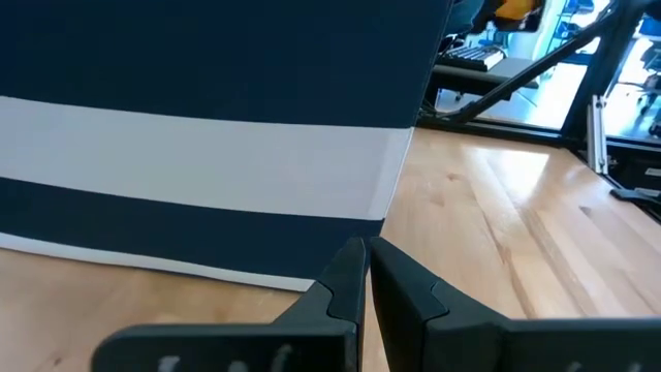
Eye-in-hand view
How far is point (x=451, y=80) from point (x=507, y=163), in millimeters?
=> 453
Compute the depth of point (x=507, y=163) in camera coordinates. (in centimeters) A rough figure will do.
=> 55
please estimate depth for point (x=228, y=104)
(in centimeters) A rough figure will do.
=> 17
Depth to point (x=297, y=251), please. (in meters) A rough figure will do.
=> 0.23
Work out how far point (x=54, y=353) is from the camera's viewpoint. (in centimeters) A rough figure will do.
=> 21
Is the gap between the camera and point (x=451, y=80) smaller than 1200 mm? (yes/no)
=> Yes.
